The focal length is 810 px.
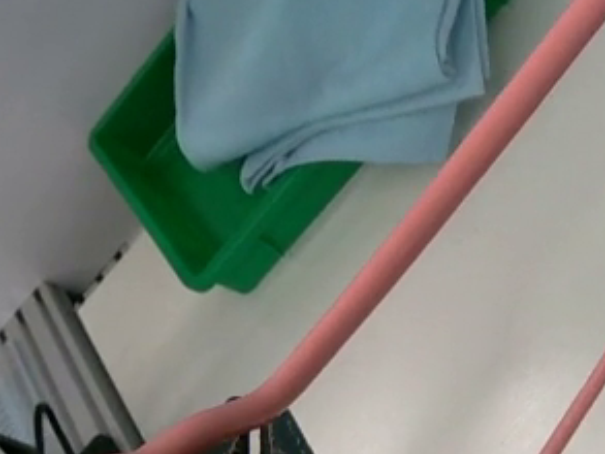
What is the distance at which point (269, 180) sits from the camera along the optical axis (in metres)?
0.614

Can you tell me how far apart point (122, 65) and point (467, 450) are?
0.467m

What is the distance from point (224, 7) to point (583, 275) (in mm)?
346

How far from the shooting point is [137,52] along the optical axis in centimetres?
74.9

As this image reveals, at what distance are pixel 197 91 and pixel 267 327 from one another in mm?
198

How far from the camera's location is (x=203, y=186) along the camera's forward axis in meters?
0.730

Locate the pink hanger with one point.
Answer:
(486,137)

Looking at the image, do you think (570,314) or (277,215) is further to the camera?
(277,215)

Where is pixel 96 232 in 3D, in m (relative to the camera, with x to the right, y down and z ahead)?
(-0.214, 0.006, 0.832)

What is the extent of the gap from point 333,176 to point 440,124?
10.7 cm

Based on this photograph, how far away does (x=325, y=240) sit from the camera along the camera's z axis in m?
0.623

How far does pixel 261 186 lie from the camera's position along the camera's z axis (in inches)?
27.00

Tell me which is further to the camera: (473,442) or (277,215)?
(277,215)

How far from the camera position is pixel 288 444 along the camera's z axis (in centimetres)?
11.6

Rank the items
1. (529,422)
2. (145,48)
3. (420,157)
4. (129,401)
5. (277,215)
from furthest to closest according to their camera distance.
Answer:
(145,48) > (129,401) > (277,215) > (420,157) > (529,422)

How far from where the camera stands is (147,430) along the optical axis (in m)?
0.651

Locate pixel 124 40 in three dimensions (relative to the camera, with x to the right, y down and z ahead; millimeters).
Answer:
(-160, -166, 735)

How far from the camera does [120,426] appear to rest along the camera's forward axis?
656 millimetres
